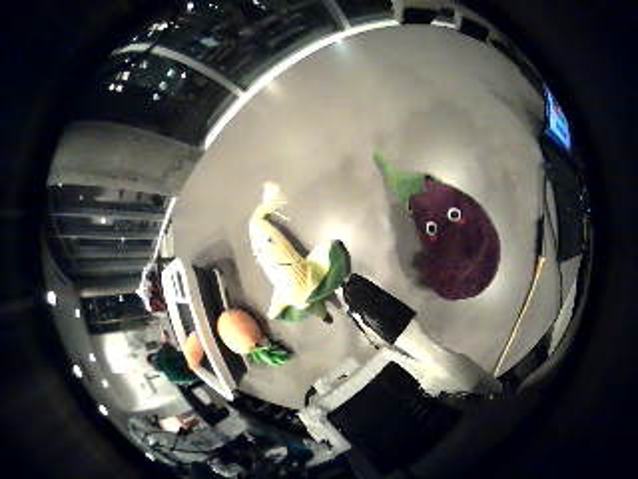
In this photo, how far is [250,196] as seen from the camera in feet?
1.059

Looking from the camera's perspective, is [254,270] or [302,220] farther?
[254,270]

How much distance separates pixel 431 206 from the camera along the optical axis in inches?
4.91

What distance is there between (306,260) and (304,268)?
0.021m

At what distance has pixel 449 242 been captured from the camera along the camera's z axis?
0.110 metres

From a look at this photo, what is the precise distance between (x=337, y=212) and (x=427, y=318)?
213 millimetres

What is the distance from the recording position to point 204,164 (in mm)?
452

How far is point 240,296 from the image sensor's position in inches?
13.19

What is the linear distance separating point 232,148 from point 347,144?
35.2 centimetres

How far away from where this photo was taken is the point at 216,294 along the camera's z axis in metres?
0.309

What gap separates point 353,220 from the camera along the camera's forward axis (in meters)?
0.224

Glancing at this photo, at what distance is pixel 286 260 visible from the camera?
0.695 ft

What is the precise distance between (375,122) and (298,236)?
0.796 ft

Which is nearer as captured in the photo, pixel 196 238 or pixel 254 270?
pixel 254 270

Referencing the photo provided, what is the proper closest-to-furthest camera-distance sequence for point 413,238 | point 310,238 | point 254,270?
point 413,238 → point 310,238 → point 254,270

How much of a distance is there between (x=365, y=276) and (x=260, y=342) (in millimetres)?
264

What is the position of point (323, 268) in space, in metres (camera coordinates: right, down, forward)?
(0.010, 0.048, 0.222)

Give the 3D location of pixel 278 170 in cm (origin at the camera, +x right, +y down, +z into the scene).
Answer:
(-8.1, -13.6, 28.9)

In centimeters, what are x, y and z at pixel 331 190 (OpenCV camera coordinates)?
(2.4, -7.5, 24.0)

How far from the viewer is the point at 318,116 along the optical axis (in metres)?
0.253

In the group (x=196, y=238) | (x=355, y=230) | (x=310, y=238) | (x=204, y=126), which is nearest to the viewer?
(x=355, y=230)

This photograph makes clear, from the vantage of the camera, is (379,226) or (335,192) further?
(335,192)

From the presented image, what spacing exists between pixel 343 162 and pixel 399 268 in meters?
0.186
